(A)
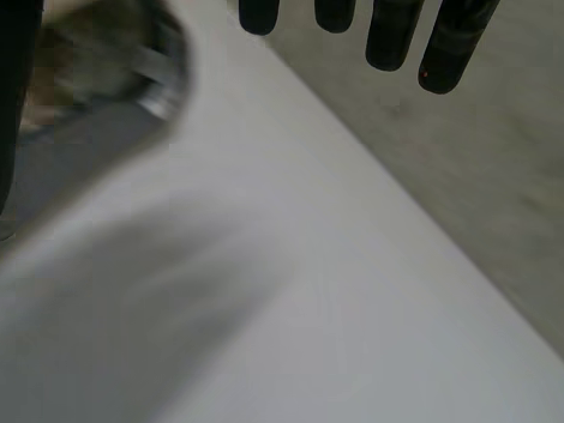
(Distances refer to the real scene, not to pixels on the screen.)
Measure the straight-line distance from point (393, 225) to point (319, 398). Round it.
31 cm
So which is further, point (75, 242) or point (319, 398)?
point (319, 398)
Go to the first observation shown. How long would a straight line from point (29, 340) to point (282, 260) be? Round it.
19 cm
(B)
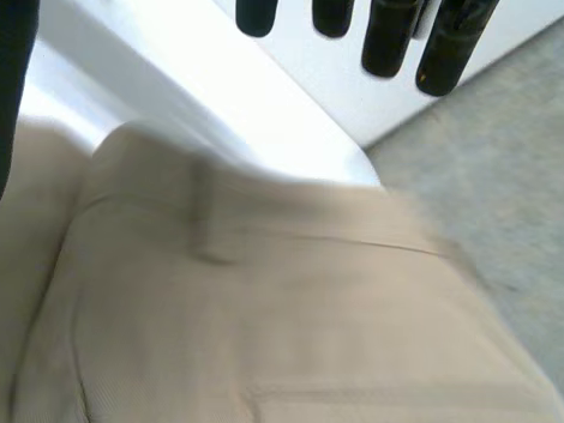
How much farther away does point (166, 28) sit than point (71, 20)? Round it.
12 cm
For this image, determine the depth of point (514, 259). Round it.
66 cm
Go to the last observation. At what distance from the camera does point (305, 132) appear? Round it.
68 cm
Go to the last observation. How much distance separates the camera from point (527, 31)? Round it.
78 cm
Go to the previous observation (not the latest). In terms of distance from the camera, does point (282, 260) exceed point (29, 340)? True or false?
true
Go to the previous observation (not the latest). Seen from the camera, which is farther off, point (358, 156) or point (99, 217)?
point (358, 156)
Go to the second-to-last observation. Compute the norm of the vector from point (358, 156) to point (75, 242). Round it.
47 cm
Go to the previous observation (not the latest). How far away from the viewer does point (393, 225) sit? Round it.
55 cm
